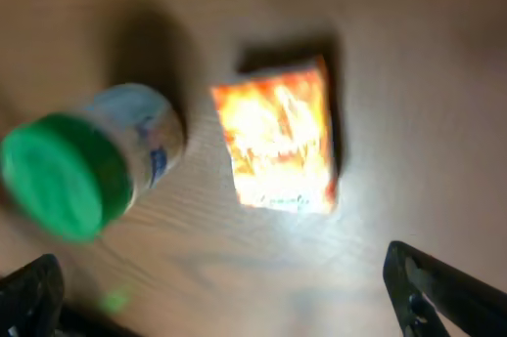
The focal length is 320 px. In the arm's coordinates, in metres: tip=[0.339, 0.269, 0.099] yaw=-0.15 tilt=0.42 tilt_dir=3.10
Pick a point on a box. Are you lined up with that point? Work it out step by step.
Box: pixel (283, 141)
Spot straight below the gripper: (281, 165)
Error right in the picture ≈ -0.001 m
Error up in the picture ≈ 0.014 m
Picture right, in the arm's axes = (cos(yaw), sin(yaw)) = (cos(-0.15), sin(-0.15)) = (0.989, -0.149)
Picture up, in the arm's axes = (-sin(yaw), cos(yaw)) = (0.149, 0.989)
Move = error right × picture right + error up × picture up = -0.001 × (0.989, -0.149) + 0.014 × (0.149, 0.989) = (0.001, 0.014) m
Target = tip + move = (0.339, 0.269) + (0.001, 0.014) = (0.340, 0.283) m
Length of the move = √(0.001² + 0.014²) = 0.014 m
Lined up (within 0.02 m)? 0.014 < 0.02, so yes
